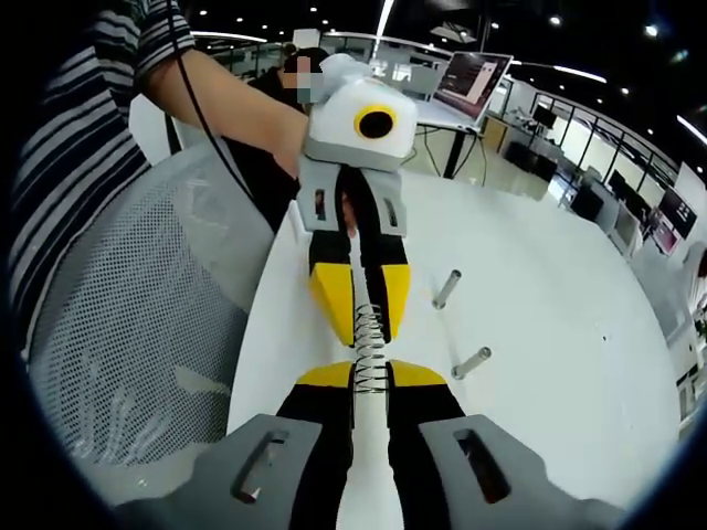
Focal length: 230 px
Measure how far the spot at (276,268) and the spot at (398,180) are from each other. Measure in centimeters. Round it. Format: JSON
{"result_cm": 19}
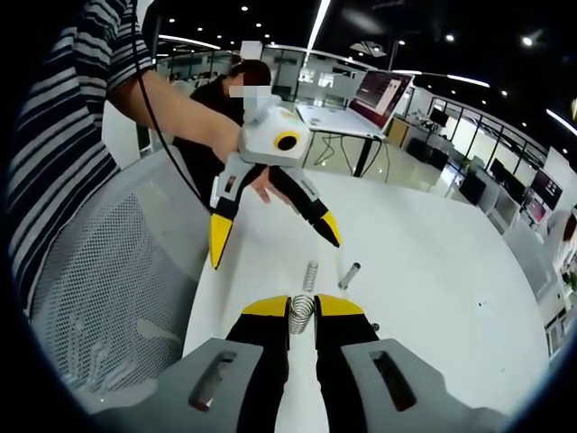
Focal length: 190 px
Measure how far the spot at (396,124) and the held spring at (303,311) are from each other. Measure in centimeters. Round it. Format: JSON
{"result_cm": 495}
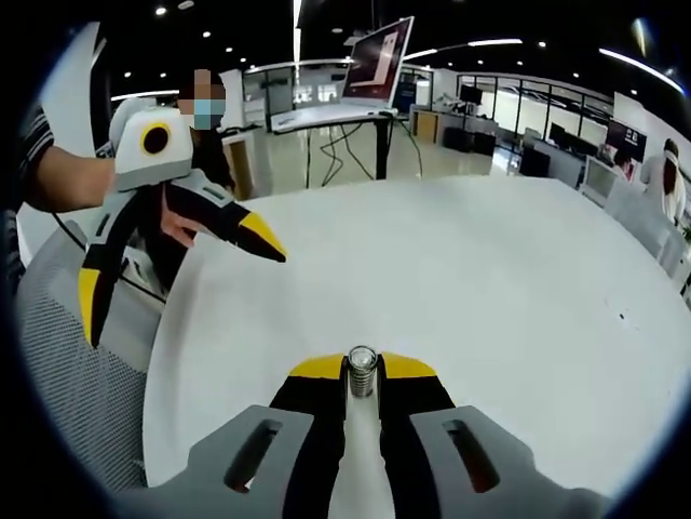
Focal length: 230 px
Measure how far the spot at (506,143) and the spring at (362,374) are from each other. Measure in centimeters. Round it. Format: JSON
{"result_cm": 554}
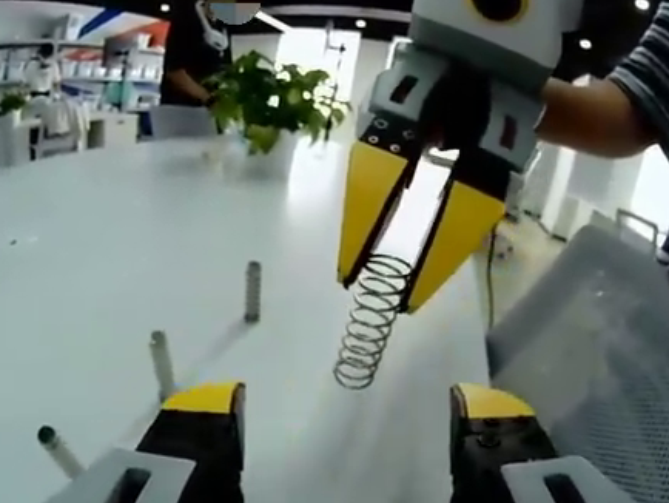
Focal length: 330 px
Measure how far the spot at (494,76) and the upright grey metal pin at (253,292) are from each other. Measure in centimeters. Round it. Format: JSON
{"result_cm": 24}
